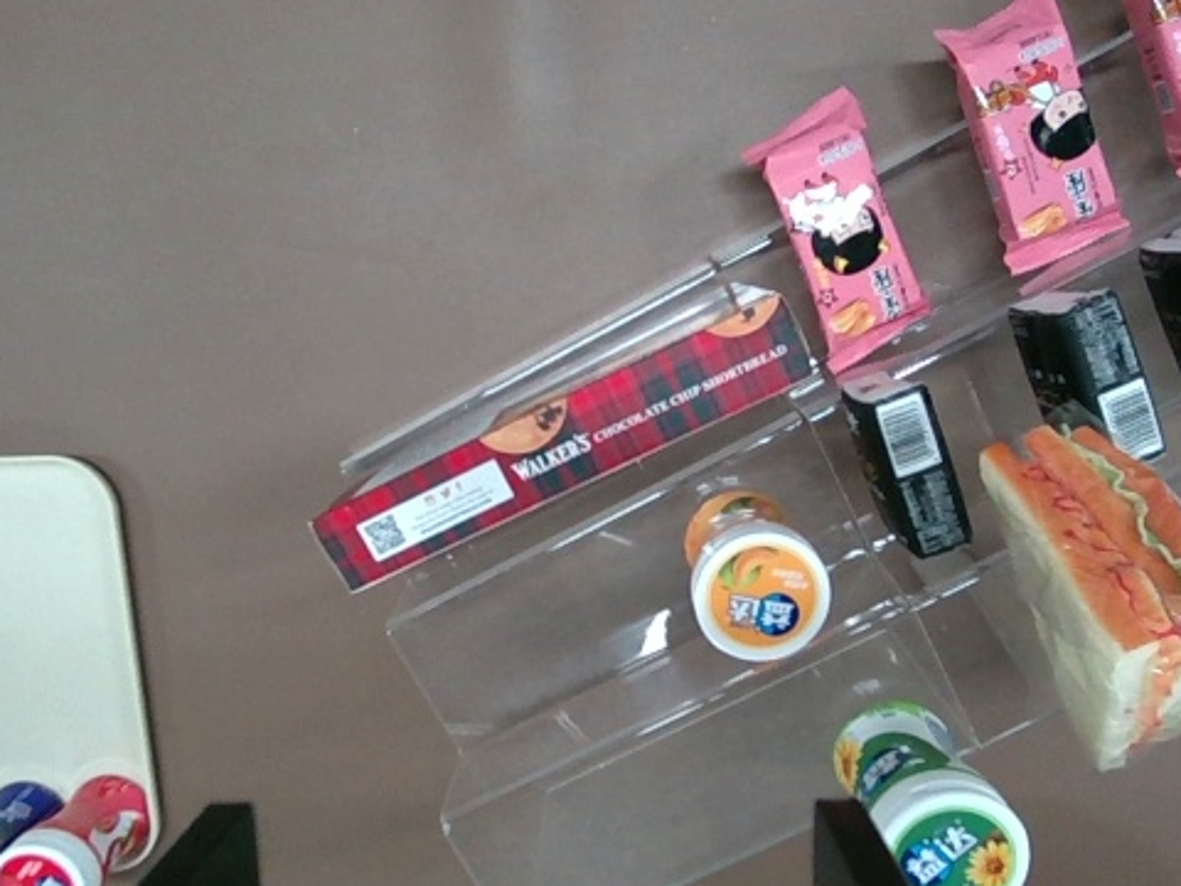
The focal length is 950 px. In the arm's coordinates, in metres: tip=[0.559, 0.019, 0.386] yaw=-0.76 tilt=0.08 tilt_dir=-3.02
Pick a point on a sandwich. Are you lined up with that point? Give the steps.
Sandwich: at (1147, 616)
Going straight down, the gripper lands at: (623, 447)
Error right in the picture ≈ 0.176 m
Error up in the picture ≈ -0.020 m
Picture right, in the arm's axes = (cos(yaw), sin(yaw)) = (cos(-0.76), sin(-0.76)) = (0.725, -0.689)
Picture up, in the arm's axes = (-sin(yaw), cos(yaw)) = (0.689, 0.725)
Move = error right * picture right + error up * picture up = 0.176 * (0.725, -0.689) + (-0.020) * (0.689, 0.725) = (0.114, -0.136) m
Target = tip + move = (0.559, 0.019) + (0.114, -0.136) = (0.673, -0.117) m
Distance to move = sqrt(0.114^2 + (-0.136)^2) = 0.177 m
Lined up (within 0.02 m)? 0.177 >= 0.02, so no
